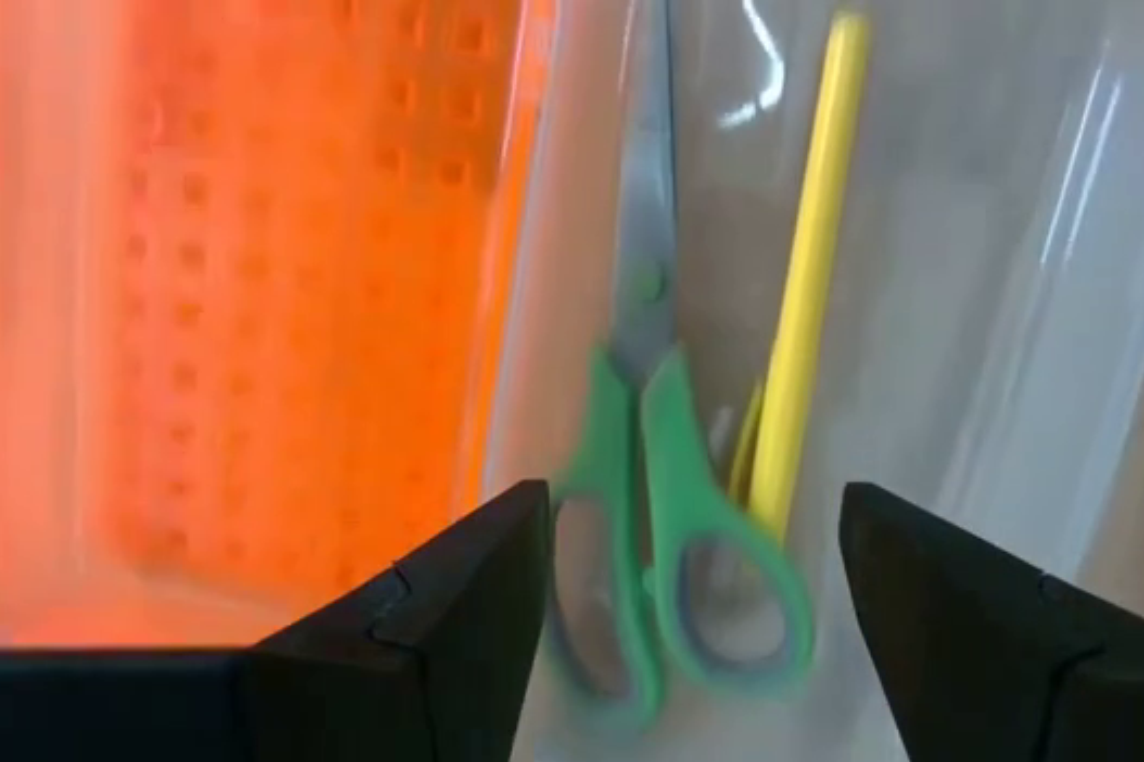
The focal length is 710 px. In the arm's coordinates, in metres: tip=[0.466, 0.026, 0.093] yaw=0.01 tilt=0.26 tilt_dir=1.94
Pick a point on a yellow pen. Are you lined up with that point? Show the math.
Yellow pen: at (806, 259)
Where the gripper would land: (710, 444)
Offset right in the picture ≈ 0.023 m
Offset up in the picture ≈ 0.046 m
Picture right, in the arm's axes = (cos(yaw), sin(yaw)) = (cos(0.01), sin(0.01)) = (1.000, 0.010)
Picture up, in the arm's axes = (-sin(yaw), cos(yaw)) = (-0.010, 1.000)
Move = offset right × picture right + offset up × picture up = 0.023 × (1.000, 0.010) + 0.046 × (-0.010, 1.000) = (0.023, 0.046) m
Target = tip + move = (0.466, 0.026) + (0.023, 0.046) = (0.489, 0.072) m
Distance to move = √(0.023² + 0.046²) = 0.051 m
Lined up (within 0.02 m)? 0.051 ≥ 0.02, so no
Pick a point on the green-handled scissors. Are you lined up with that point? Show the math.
Green-handled scissors: at (682, 483)
Where the gripper would land: (710, 444)
Offset right in the picture ≈ -0.007 m
Offset up in the picture ≈ -0.009 m
Picture right, in the arm's axes = (cos(yaw), sin(yaw)) = (cos(0.01), sin(0.01)) = (1.000, 0.010)
Picture up, in the arm's axes = (-sin(yaw), cos(yaw)) = (-0.010, 1.000)
Move = offset right × picture right + offset up × picture up = -0.007 × (1.000, 0.010) + (-0.009) × (-0.010, 1.000) = (-0.007, -0.009) m
Target = tip + move = (0.466, 0.026) + (-0.007, -0.009) = (0.459, 0.017) m
Distance to move = √((-0.007)² + (-0.009)²) = 0.011 m
Lined up (within 0.02 m)? 0.011 < 0.02, so yes
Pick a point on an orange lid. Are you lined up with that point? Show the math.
Orange lid: at (270, 305)
Where the gripper would land: (710, 444)
Offset right in the picture ≈ -0.119 m
Offset up in the picture ≈ 0.036 m
Picture right, in the arm's axes = (cos(yaw), sin(yaw)) = (cos(0.01), sin(0.01)) = (1.000, 0.010)
Picture up, in the arm's axes = (-sin(yaw), cos(yaw)) = (-0.010, 1.000)
Move = offset right × picture right + offset up × picture up = -0.119 × (1.000, 0.010) + 0.036 × (-0.010, 1.000) = (-0.119, 0.035) m
Target = tip + move = (0.466, 0.026) + (-0.119, 0.035) = (0.347, 0.061) m
Distance to move = √((-0.119)² + 0.035²) = 0.124 m
Lined up (within 0.02 m)? 0.124 ≥ 0.02, so no
